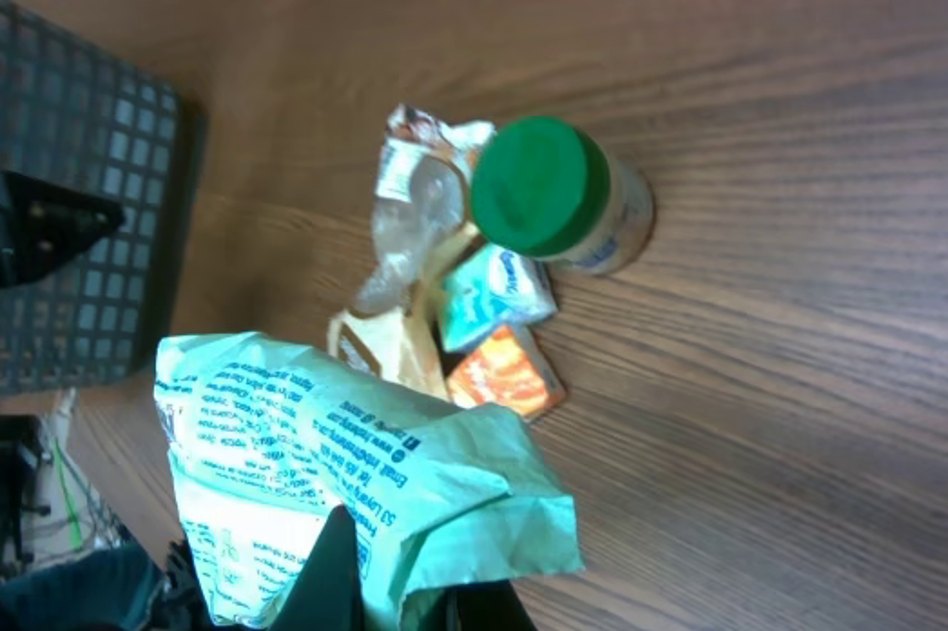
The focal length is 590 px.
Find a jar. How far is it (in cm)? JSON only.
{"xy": [562, 202], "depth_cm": 26.6}
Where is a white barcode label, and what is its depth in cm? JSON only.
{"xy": [401, 155], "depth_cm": 38.4}
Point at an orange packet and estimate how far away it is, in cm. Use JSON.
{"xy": [506, 378], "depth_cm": 34.4}
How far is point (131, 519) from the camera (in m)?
0.73
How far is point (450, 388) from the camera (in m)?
0.36
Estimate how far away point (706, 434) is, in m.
0.29
